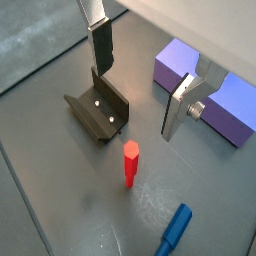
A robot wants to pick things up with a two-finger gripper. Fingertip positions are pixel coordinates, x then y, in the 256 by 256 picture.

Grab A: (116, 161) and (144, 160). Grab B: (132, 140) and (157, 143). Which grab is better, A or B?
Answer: A

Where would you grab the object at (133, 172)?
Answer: [[117, 161], [144, 163]]

